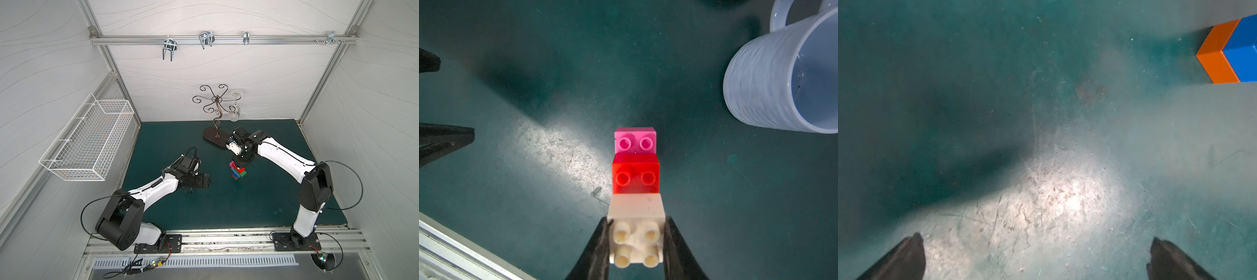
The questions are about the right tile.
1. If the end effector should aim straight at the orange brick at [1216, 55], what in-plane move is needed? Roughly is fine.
13 cm to the right, 5 cm up
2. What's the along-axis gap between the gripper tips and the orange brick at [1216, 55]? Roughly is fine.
11 cm
